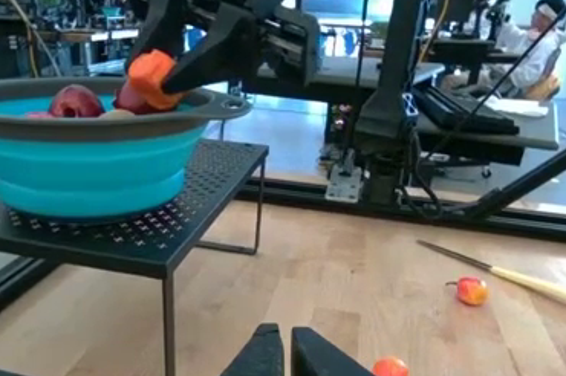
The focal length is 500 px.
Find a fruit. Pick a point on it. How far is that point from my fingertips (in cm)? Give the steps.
Where the fingertips would meet: pixel (282, 343), depth ≈ 11.0 cm
Fruit: pixel (74, 104), depth ≈ 39.5 cm
Ahead = object depth - fingertip depth = 39.5 - 11.0 = 28.5 cm
Right of the fingertips ≈ -14.0 cm
Down from the fingertips ≈ -14.1 cm
Total distance = √(ahead² + right² + down²) = √(28.5² + (-14.0)² + (-14.1)²) = 34.7 cm
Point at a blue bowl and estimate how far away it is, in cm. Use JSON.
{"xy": [77, 168], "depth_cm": 30.6}
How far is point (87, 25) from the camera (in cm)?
463.3
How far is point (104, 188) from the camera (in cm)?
32.3
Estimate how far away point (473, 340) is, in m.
0.480
